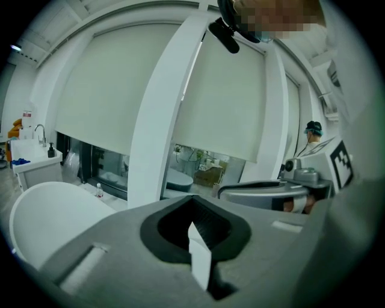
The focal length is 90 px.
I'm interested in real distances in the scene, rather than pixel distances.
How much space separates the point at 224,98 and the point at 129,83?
0.808m

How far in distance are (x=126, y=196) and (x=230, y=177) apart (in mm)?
1181

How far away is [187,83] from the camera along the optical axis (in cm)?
63.0

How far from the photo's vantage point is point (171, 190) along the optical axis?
114.9cm

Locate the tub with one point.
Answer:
[49,217]

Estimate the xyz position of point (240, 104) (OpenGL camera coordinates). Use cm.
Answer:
(41.8, 42.6, -69.0)

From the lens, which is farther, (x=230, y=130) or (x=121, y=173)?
(x=121, y=173)

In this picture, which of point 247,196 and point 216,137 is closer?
point 247,196

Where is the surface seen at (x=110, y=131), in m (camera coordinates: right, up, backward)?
(-0.672, 0.175, -0.583)

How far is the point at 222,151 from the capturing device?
2.321ft

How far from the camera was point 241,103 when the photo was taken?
27.22 inches

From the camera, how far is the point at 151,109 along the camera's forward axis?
47.2 centimetres

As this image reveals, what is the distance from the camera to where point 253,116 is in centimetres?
71.6

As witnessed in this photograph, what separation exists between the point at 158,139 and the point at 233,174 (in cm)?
90.6

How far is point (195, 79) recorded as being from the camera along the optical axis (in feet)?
2.065

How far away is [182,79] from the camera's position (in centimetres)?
46.9

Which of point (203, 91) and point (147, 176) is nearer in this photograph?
point (147, 176)

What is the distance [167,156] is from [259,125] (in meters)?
0.873
